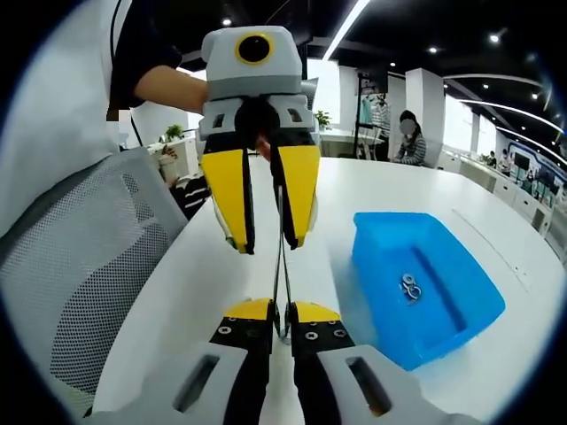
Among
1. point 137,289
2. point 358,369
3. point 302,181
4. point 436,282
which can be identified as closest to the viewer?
point 358,369

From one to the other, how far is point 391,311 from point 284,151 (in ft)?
0.422

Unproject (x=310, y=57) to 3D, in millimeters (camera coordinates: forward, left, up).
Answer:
(3155, -599, 3679)

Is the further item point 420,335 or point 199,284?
point 199,284

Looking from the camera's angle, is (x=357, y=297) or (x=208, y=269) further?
(x=208, y=269)

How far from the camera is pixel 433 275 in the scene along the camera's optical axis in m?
0.162

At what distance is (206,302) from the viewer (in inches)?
6.10

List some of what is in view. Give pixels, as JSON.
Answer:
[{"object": "tweezers", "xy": [282, 257]}]

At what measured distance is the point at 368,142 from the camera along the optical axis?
1.944 meters

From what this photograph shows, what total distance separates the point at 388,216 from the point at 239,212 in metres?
0.187

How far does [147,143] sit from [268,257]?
4920 millimetres

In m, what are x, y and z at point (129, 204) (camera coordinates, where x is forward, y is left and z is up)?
(0.209, 0.232, 0.017)

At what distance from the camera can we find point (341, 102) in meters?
3.638

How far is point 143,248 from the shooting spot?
0.216m

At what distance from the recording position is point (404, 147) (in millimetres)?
1657

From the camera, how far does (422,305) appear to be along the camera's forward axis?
0.133 metres

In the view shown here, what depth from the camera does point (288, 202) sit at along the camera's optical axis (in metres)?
0.076

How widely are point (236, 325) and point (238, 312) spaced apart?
1.3cm
